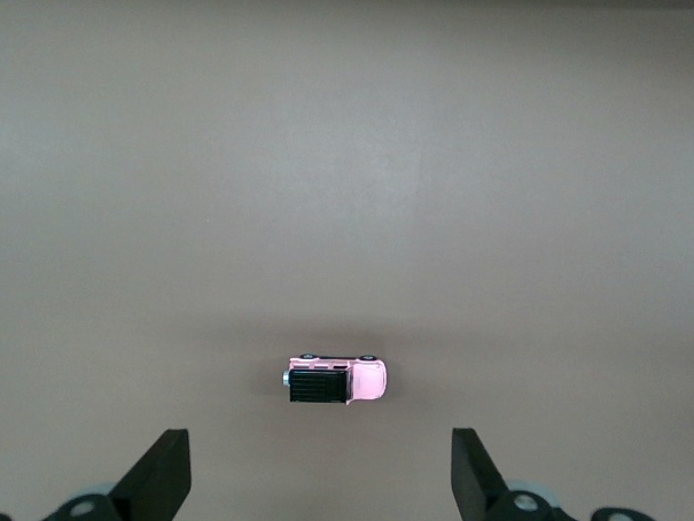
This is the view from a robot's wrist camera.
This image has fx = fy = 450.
The pink jeep toy at pixel (337, 381) is at a depth of 54.4 cm.
From the viewpoint of this photo, pixel (512, 43) is 55.4 cm away.
Relative to the camera, pixel (615, 108) sits at a depth of 55.6 cm.
